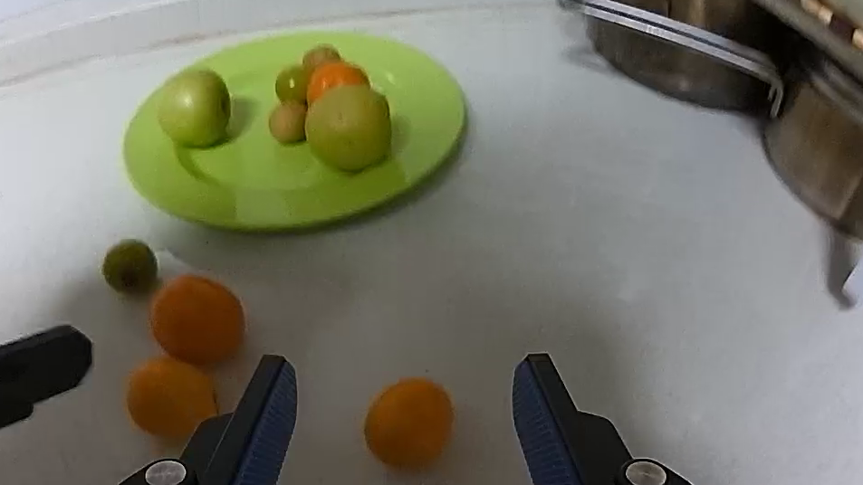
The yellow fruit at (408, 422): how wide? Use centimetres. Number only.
3.2

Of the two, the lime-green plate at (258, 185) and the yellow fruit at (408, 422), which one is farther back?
lime-green plate

